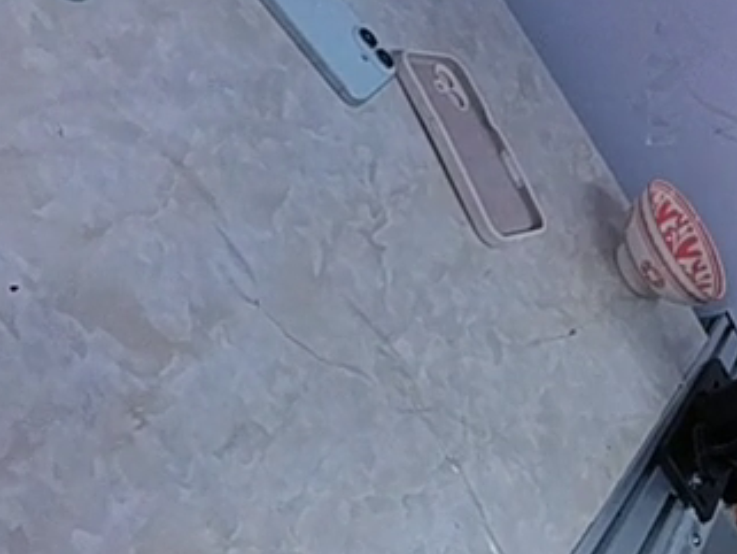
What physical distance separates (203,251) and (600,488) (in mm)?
287

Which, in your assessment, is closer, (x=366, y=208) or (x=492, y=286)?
(x=366, y=208)

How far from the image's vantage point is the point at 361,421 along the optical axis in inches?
14.59

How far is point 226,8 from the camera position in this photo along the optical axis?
17.46 inches

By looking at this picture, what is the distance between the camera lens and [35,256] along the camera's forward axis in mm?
292

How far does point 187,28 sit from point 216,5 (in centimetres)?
3.7

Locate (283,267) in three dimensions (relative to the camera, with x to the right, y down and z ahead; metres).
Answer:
(-0.040, -0.004, 0.385)

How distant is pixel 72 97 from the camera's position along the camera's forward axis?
338mm

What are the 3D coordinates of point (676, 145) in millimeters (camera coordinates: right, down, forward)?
(312, -133, 779)

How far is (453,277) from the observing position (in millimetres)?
478

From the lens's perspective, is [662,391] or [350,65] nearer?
[350,65]

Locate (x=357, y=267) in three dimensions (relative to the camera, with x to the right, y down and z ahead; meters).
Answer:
(-0.006, -0.005, 0.421)

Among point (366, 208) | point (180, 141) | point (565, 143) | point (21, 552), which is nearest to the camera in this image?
point (21, 552)

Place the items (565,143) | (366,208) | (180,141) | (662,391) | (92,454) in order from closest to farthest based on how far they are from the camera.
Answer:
(92,454), (180,141), (366,208), (662,391), (565,143)

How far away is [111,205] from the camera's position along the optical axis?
329 millimetres

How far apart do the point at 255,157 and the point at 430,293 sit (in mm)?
124

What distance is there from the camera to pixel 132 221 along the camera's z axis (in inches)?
13.09

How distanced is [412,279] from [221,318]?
0.452 feet

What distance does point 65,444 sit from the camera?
26.7cm

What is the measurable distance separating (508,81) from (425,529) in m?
0.43

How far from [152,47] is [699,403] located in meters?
0.48

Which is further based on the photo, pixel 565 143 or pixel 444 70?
pixel 565 143

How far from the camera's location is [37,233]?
0.30 meters
